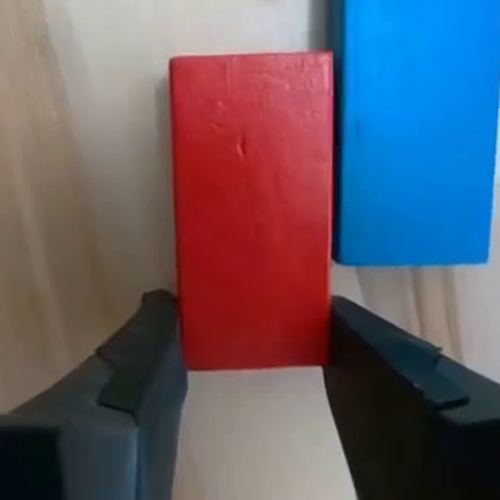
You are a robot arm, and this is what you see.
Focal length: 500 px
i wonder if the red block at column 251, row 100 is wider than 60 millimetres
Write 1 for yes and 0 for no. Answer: 0
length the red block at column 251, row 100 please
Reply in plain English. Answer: Looks like 56 millimetres.
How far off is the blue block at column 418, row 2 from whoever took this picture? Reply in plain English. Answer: Its depth is about 88 millimetres.
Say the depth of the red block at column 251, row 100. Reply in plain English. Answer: Estimated at 86 millimetres.
